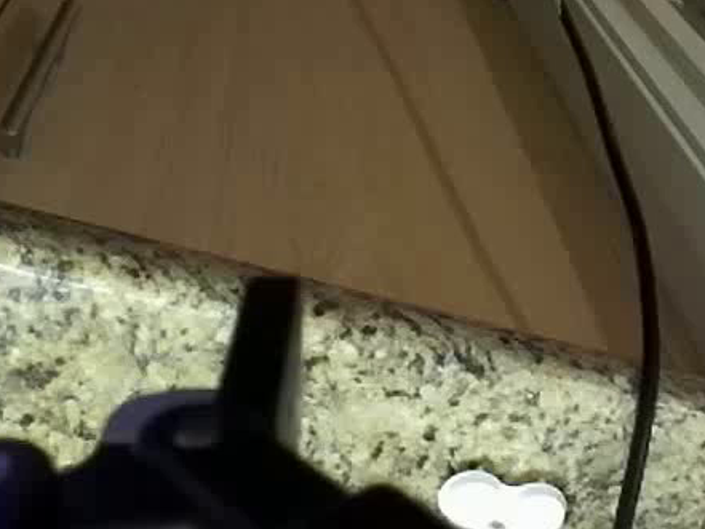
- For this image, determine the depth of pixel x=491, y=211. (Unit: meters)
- I'd estimate 0.712 meters.
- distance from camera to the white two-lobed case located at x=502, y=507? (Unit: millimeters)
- About 579 millimeters.
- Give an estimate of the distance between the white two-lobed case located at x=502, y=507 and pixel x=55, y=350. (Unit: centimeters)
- They're about 22.5 centimeters apart.
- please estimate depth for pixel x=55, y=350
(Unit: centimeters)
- Around 53.0 centimeters.
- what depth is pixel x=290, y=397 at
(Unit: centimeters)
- I'd estimate 13.2 centimeters.
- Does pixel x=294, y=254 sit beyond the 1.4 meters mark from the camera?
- nope
